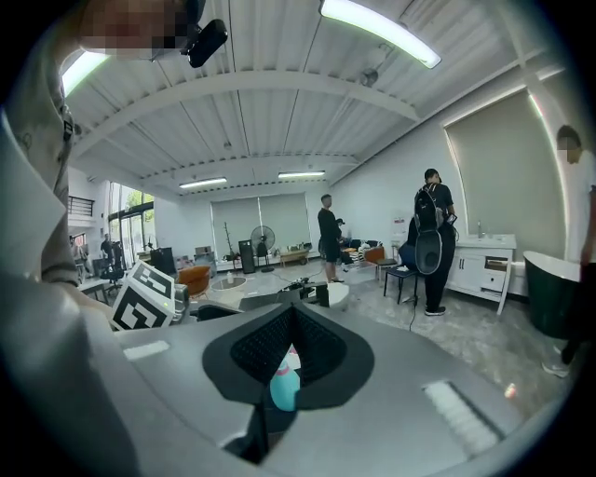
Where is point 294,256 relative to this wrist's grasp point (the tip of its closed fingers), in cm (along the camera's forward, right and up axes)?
(447.1, -4.8, -63.1)

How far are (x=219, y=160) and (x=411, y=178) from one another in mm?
3789

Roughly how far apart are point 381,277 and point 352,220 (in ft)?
7.00

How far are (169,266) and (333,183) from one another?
6.07 m

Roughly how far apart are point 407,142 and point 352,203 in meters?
2.19

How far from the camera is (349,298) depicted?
2.01 metres

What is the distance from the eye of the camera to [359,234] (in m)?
3.79

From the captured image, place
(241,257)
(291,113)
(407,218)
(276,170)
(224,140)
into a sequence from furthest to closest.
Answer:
(241,257) → (276,170) → (407,218) → (224,140) → (291,113)

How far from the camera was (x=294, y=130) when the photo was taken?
205.3 cm

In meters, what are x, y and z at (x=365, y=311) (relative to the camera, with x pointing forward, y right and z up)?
(1.603, 0.902, -0.990)

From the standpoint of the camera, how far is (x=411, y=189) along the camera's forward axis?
2080mm

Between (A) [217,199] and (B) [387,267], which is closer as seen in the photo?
(B) [387,267]

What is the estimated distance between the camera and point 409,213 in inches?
86.97

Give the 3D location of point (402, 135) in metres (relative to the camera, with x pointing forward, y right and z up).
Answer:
(1.924, 1.986, 1.874)

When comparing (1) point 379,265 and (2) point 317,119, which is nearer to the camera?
(2) point 317,119

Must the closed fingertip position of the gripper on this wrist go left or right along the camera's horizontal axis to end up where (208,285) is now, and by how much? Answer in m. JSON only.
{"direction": "left", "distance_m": 1.247}

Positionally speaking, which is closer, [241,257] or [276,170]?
[276,170]

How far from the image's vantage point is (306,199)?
4.82 m

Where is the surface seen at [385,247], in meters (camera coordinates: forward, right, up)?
(2.960, 2.064, -0.268)

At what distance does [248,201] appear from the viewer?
453.4 centimetres

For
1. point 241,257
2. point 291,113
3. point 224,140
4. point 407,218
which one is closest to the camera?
point 291,113

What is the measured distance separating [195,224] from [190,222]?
0.20 metres

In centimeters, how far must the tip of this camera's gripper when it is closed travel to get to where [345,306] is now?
188.8

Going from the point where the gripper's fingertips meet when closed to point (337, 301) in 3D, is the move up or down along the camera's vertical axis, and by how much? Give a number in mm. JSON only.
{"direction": "down", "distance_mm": 723}

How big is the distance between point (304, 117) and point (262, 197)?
313.5cm

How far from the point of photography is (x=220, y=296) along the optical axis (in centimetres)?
184.3

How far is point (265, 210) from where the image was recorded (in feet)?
15.16
